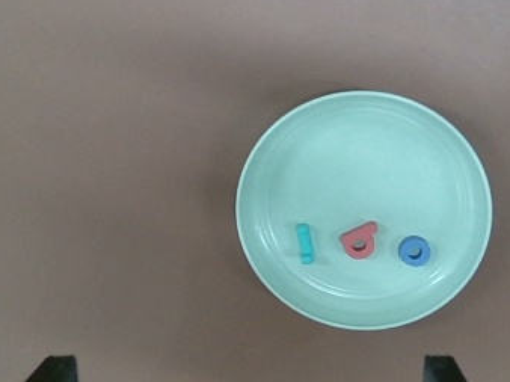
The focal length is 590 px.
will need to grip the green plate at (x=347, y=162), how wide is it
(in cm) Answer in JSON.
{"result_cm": 19.8}
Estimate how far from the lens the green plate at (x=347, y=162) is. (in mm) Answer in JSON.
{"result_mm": 469}
